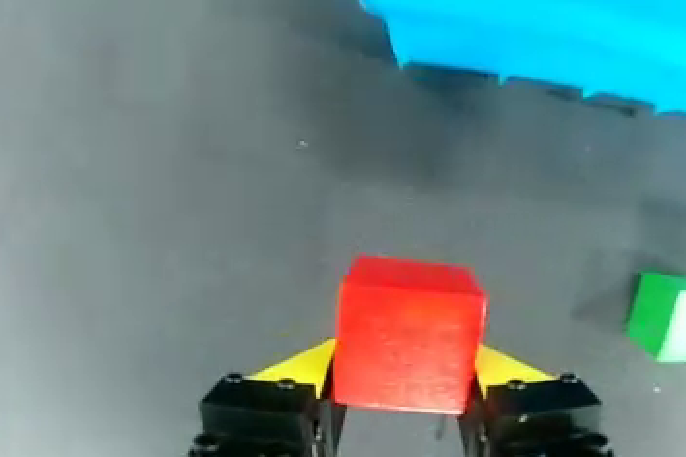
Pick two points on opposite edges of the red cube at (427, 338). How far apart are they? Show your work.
Actual size ≈ 3.1 cm
Endpoints: (337, 328), (480, 344)
Size in the image = √((480 − 337)² + (344 − 328)²) = 144 px
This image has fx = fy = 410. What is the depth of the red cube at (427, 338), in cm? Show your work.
Distance = focal length × actual size / size in the image = 410 × 3.1 / 144 = 8.8 cm
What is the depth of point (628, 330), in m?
0.14
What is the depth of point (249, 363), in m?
0.15
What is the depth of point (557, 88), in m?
0.14
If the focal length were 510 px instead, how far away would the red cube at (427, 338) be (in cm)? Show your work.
Distance = focal length × actual size / size in the image = 510 × 3.1 / 144 = 11.0 cm
